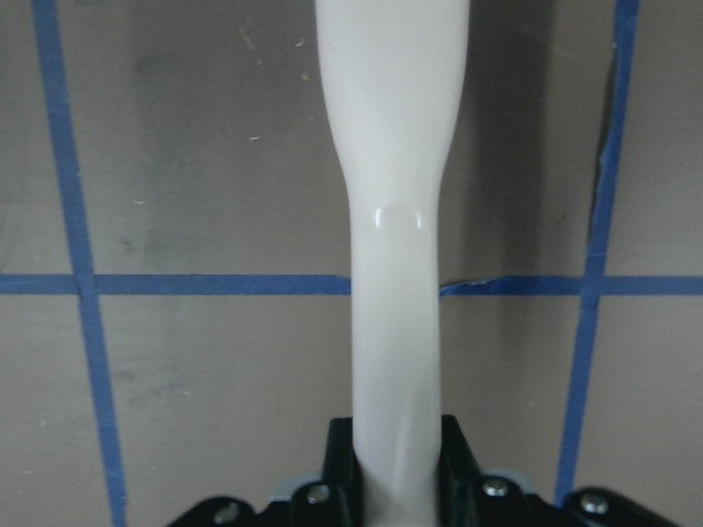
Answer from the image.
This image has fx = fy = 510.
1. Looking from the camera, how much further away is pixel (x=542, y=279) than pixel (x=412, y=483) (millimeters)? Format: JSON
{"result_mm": 104}
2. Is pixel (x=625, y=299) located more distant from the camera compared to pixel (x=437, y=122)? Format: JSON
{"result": true}
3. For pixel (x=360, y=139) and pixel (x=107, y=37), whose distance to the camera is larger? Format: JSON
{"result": "pixel (x=107, y=37)"}
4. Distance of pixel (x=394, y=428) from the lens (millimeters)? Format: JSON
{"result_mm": 133}
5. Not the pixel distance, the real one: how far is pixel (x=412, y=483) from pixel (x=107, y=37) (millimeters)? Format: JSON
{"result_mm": 203}
